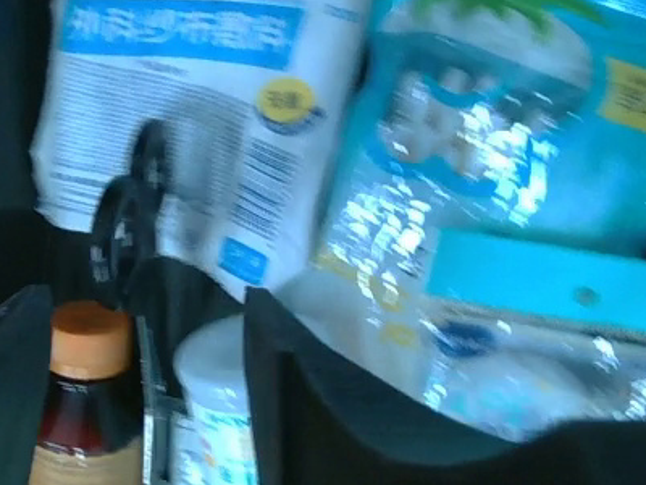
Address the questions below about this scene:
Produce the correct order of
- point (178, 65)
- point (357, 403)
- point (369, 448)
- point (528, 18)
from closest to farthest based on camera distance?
point (369, 448)
point (357, 403)
point (528, 18)
point (178, 65)

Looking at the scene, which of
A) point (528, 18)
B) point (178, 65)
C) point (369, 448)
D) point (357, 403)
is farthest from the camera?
point (178, 65)

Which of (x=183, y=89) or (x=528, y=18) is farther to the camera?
(x=183, y=89)

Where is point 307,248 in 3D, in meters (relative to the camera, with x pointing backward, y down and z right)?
(-0.203, 0.001, -0.005)

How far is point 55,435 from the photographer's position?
0.218 metres

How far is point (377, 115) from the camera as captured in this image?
0.619ft

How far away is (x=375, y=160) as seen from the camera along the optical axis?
19.1 cm

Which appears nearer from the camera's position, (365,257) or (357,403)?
(357,403)

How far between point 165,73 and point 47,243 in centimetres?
8.0

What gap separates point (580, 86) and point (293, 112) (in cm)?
6.9

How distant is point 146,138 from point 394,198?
0.073 meters

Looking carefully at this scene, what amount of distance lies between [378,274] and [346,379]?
0.104 m

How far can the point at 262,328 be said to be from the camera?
119 millimetres

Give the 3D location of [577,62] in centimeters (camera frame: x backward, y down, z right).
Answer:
(-17.7, -4.3, 5.8)

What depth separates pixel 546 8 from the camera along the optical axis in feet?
0.570

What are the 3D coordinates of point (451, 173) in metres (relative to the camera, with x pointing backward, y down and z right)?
(-0.187, -0.018, 0.031)

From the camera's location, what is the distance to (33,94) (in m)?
0.207

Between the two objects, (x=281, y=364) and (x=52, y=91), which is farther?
(x=52, y=91)

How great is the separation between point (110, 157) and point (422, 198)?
0.307 feet

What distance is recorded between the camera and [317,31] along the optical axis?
0.185 m

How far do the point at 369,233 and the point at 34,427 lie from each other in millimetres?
105

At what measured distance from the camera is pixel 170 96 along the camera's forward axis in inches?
7.83

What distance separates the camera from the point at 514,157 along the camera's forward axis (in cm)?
18.4
